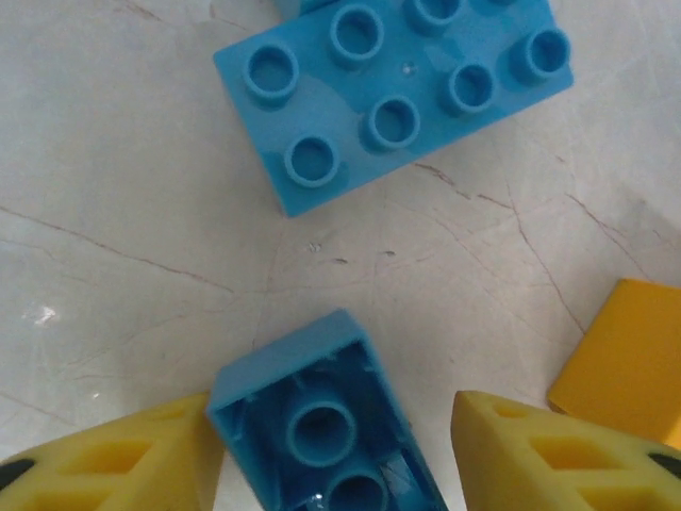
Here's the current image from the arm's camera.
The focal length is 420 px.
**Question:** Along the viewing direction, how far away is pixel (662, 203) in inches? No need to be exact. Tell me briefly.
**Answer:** 4 inches or so.

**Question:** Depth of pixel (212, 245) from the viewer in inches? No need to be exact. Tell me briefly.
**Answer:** Roughly 4 inches.

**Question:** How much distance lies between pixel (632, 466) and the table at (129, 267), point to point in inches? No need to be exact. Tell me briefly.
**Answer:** Estimated: 4 inches.

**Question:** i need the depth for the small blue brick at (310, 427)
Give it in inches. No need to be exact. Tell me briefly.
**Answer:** About 3 inches.

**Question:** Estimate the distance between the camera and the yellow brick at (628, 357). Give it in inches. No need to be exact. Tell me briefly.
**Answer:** 4 inches or so.

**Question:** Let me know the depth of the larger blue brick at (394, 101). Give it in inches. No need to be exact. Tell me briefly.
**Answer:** About 3 inches.

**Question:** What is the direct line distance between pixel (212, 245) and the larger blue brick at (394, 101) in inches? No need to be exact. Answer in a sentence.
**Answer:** I get 2 inches.

